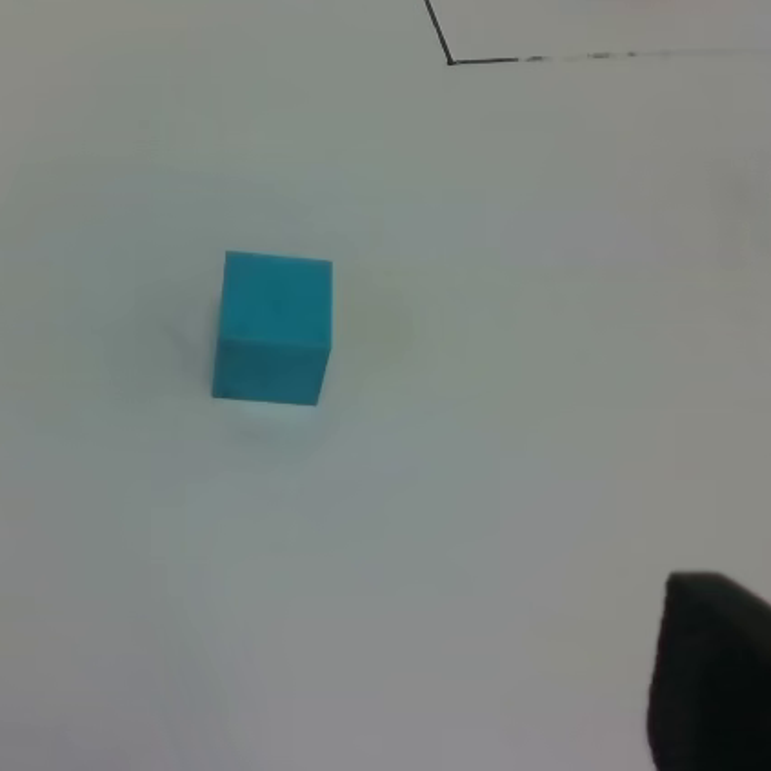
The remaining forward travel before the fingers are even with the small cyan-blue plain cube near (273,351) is 23.2 cm.
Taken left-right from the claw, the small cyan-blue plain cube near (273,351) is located 0.3 cm left.
